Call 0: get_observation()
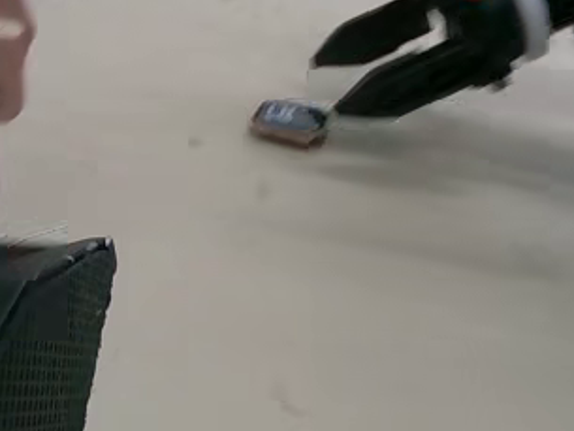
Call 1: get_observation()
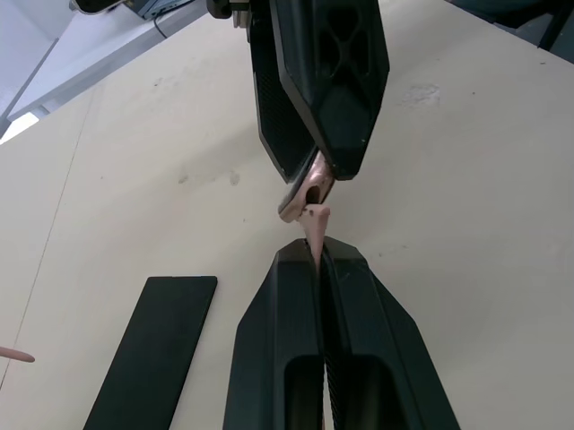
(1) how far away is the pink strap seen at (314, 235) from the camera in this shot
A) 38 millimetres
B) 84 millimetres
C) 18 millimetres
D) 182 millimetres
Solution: B)
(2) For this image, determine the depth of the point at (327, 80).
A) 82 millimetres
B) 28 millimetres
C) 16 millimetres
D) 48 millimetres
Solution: A)
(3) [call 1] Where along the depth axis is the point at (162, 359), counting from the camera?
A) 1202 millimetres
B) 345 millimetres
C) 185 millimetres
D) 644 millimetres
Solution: C)
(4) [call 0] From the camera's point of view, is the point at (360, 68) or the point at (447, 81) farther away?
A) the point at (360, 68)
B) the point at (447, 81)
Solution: A)
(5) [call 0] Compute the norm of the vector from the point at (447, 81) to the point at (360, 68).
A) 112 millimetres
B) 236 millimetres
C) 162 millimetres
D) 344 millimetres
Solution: A)
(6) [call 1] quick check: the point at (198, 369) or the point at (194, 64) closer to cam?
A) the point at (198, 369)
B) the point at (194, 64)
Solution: A)
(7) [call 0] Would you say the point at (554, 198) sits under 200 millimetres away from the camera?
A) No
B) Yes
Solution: A)
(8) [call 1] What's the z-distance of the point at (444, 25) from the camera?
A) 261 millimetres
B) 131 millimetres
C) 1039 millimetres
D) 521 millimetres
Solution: A)
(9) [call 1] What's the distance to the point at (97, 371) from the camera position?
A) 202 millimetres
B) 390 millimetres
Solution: A)
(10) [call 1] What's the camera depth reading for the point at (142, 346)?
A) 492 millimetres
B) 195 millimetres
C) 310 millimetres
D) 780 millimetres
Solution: B)
